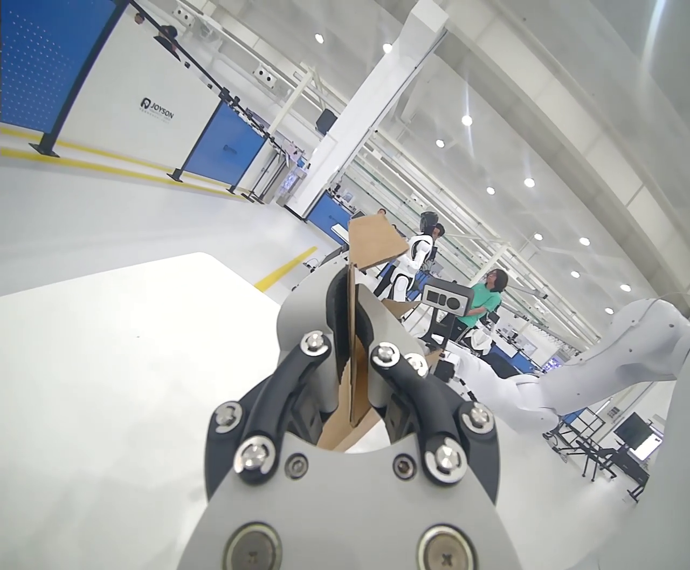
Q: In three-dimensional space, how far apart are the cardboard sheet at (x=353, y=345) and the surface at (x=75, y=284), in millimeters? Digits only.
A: 436
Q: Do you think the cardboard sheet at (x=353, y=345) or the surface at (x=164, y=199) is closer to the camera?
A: cardboard sheet at (x=353, y=345)
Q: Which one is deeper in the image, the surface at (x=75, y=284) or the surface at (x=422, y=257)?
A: surface at (x=422, y=257)
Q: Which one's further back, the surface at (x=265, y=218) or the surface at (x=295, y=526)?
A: surface at (x=265, y=218)
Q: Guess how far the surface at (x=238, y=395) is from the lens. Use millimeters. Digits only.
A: 373
